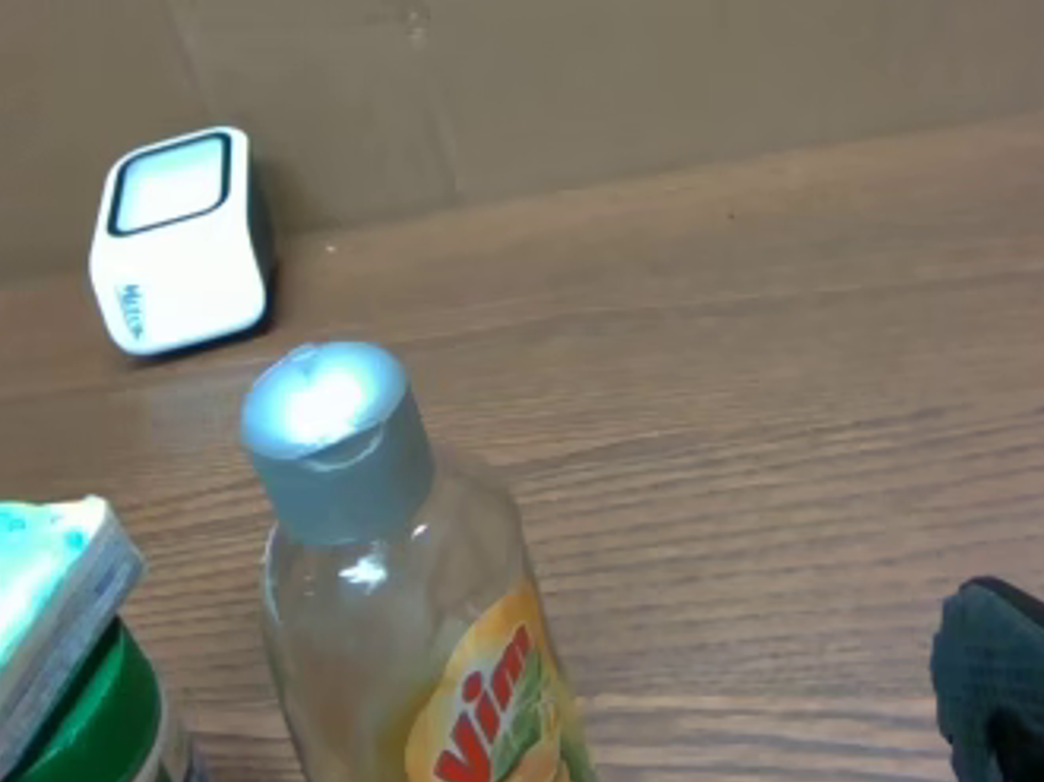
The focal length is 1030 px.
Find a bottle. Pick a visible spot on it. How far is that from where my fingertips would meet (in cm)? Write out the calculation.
Where the fingertips would meet: pixel (444, 625), depth ≈ 9.5 cm
Bottle: pixel (409, 644), depth ≈ 18.6 cm
Forward = object depth − fingertip depth = 18.6 − 9.5 = 9.1 cm
Right of the fingertips ≈ -0.6 cm
Down from the fingertips ≈ 3.7 cm
Distance = √(forward² + right² + down²) = √(9.1² + (-0.6)² + 3.7²) = 9.8 cm
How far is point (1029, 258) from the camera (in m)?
0.443
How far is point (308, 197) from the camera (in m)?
0.681
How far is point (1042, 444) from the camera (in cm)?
34.6
